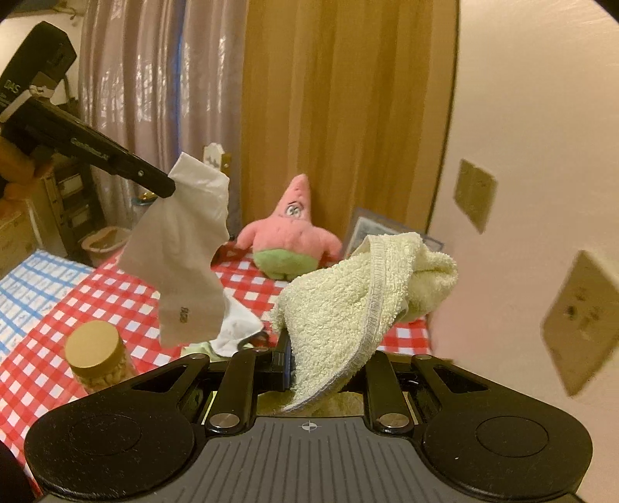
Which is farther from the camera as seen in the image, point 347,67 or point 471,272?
point 347,67

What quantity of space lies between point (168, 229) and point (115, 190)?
2.16 meters

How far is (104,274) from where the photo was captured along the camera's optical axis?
2.090 feet

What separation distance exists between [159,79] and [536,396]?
2.04m

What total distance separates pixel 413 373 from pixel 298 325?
45 millimetres

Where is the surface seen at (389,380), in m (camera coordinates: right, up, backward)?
(0.023, -0.033, -0.077)

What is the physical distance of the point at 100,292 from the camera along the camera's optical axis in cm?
57.8

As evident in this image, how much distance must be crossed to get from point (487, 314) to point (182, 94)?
1805mm

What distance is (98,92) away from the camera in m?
1.42

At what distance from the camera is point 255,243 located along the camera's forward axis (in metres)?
0.66

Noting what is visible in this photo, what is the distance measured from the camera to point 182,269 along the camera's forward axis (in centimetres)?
26.0

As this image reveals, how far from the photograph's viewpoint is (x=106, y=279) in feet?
2.04

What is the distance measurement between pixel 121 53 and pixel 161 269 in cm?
205.6

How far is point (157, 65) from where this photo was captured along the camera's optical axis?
128.0cm

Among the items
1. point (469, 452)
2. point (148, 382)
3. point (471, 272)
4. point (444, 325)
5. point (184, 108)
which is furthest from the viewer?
point (184, 108)

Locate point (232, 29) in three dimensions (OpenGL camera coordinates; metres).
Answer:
(-0.420, 1.310, -1.152)

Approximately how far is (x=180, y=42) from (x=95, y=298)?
5.246 ft

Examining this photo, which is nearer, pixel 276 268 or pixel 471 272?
pixel 471 272

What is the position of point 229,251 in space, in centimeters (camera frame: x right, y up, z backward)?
(-21.9, 4.3, -78.2)

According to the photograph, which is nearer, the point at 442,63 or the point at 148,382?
the point at 148,382

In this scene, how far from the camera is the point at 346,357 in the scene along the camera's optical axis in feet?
0.29

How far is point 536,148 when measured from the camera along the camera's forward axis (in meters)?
0.23

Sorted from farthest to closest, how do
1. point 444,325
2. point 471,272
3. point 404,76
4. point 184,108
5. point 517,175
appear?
1. point 184,108
2. point 404,76
3. point 444,325
4. point 471,272
5. point 517,175
